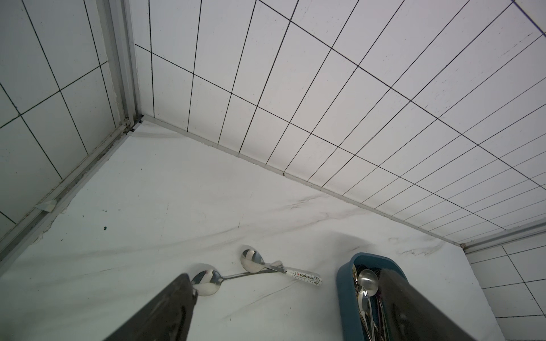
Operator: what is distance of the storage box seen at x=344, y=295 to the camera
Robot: Approximately 376 mm.
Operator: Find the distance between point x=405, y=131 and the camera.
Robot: Approximately 419 mm.
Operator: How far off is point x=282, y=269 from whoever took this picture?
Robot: Approximately 378 mm.
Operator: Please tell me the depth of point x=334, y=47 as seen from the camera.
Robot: Approximately 316 mm.
